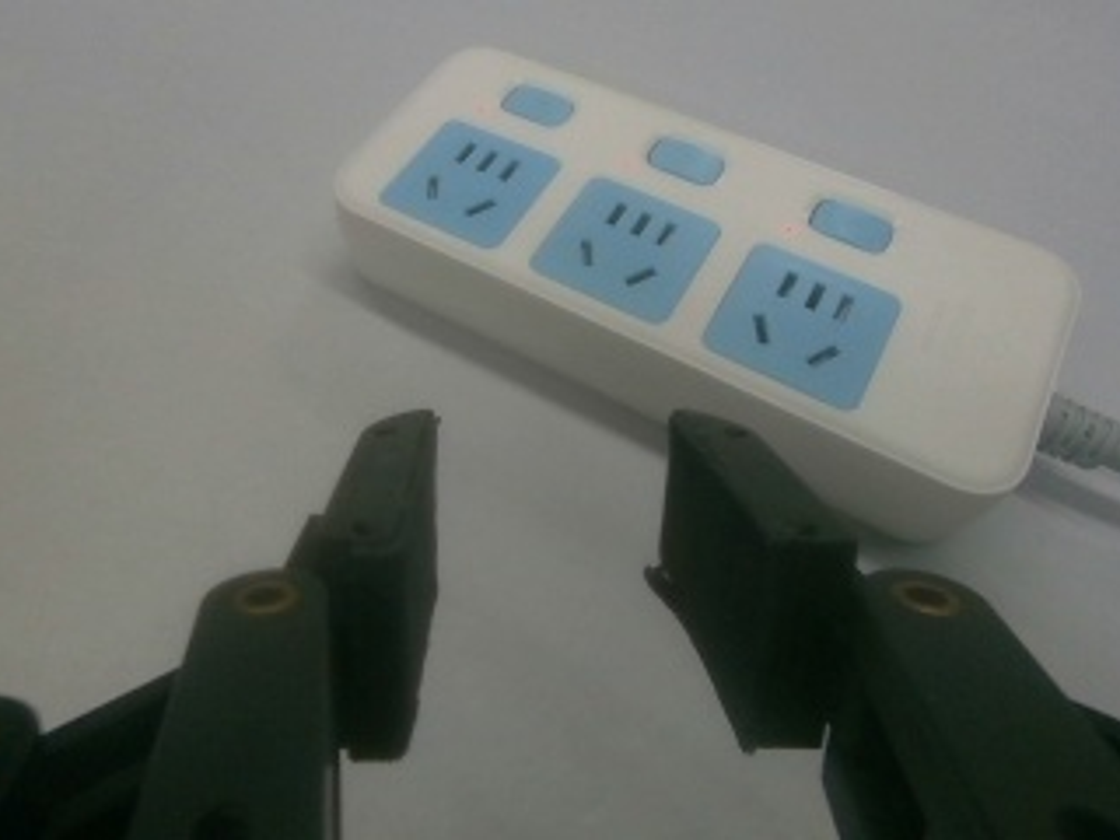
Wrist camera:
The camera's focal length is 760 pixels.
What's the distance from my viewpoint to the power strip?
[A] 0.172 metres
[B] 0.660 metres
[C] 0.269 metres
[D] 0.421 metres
A
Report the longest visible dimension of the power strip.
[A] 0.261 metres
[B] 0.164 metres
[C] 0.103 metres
B
